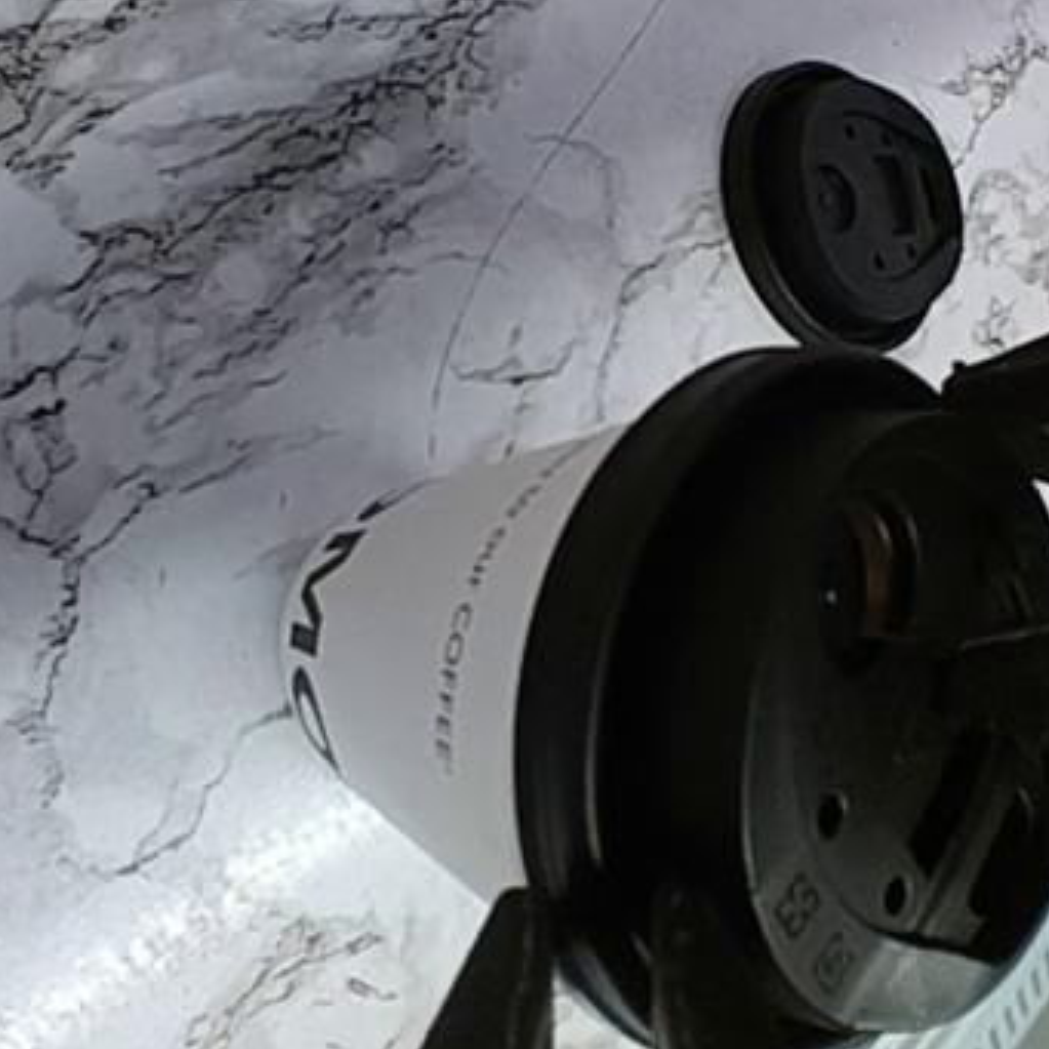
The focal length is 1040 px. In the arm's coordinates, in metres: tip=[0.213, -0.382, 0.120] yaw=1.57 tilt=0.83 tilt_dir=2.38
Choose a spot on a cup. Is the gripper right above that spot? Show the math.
Cup: pixel (622, 659)
Where the gripper would land: (600, 926)
Error right in the picture ≈ 0.001 m
Error up in the picture ≈ 0.028 m
Picture right, in the arm's axes = (cos(yaw), sin(yaw)) = (cos(1.57), sin(1.57)) = (0.001, 1.000)
Picture up, in the arm's axes = (-sin(yaw), cos(yaw)) = (-1.000, 0.001)
Move = error right · picture right + error up · picture up = 0.001 · (0.001, 1.000) + 0.028 · (-1.000, 0.001) = (-0.028, 0.001) m
Goal = tip + move = (0.213, -0.382) + (-0.028, 0.001) = (0.185, -0.381) m
Distance to move = √((-0.028)² + 0.001²) = 0.028 m
Lined up (within 0.02 m)? 0.028 ≥ 0.02, so no
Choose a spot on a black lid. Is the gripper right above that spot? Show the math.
Black lid: pixel (841, 198)
Where the gripper would land: (600, 926)
Error right in the picture ≈ 0.158 m
Error up in the picture ≈ 0.128 m
Picture right, in the arm's axes = (cos(yaw), sin(yaw)) = (cos(1.57), sin(1.57)) = (0.001, 1.000)
Picture up, in the arm's axes = (-sin(yaw), cos(yaw)) = (-1.000, 0.001)
Move = error right · picture right + error up · picture up = 0.158 · (0.001, 1.000) + 0.128 · (-1.000, 0.001) = (-0.128, 0.158) m
Goal = tip + move = (0.213, -0.382) + (-0.128, 0.158) = (0.085, -0.224) m
Distance to move = √((-0.128)² + 0.158²) = 0.203 m
Lined up (within 0.02 m)? 0.203 ≥ 0.02, so no
